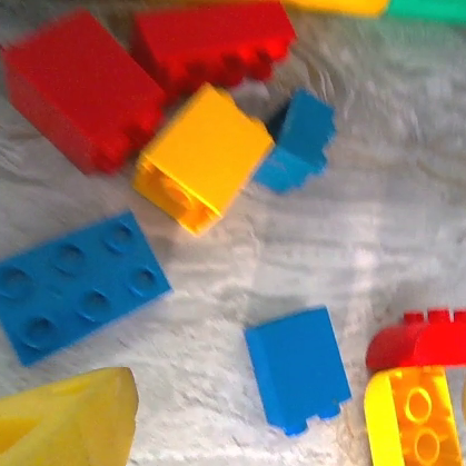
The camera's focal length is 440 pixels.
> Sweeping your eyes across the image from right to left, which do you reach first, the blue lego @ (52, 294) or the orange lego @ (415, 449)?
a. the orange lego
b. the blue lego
a. the orange lego
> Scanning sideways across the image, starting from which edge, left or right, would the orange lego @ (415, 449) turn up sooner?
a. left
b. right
b. right
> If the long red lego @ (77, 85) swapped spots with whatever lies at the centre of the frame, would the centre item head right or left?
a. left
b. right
a. left
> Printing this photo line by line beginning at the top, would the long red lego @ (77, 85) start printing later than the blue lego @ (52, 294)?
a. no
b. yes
a. no
